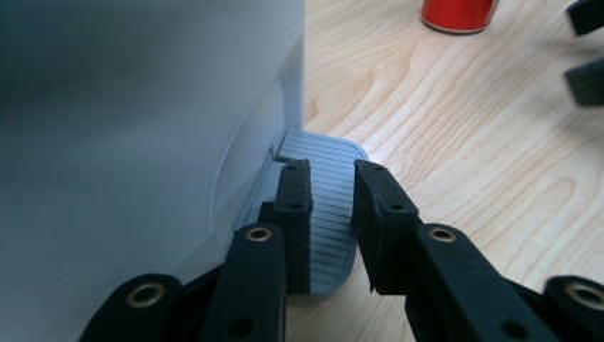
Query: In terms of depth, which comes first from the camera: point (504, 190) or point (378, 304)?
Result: Point (378, 304).
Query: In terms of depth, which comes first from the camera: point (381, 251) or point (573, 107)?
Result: Point (381, 251).
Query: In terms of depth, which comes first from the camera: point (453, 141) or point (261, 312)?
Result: Point (261, 312).
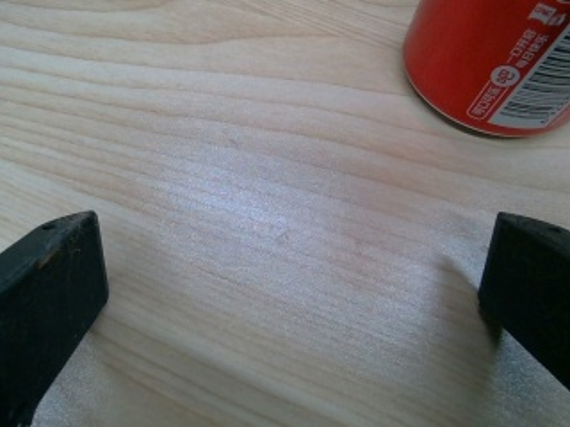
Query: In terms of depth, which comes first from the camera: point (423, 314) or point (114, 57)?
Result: Point (423, 314).
